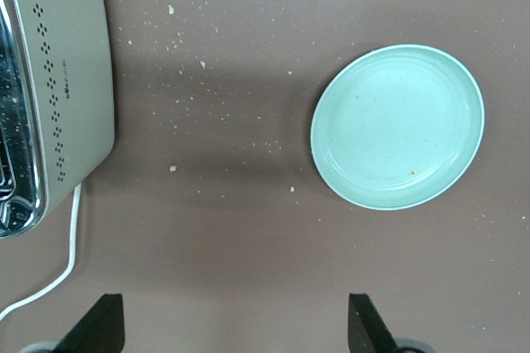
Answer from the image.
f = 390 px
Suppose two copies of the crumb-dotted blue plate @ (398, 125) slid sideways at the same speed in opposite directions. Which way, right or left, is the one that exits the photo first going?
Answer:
right
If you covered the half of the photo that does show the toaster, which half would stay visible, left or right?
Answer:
right
